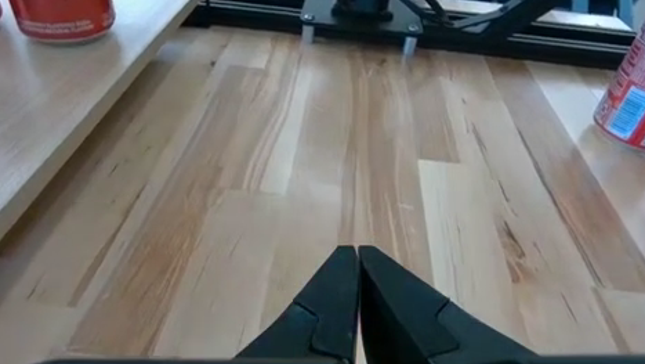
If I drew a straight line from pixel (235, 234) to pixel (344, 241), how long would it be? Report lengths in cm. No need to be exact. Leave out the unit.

6

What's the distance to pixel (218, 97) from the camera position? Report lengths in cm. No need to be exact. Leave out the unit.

37

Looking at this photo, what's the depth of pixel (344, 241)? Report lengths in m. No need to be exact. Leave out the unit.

0.26

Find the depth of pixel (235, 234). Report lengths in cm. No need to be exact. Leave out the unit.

25

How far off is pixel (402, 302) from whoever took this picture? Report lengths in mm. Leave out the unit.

74

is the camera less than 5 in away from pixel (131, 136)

No

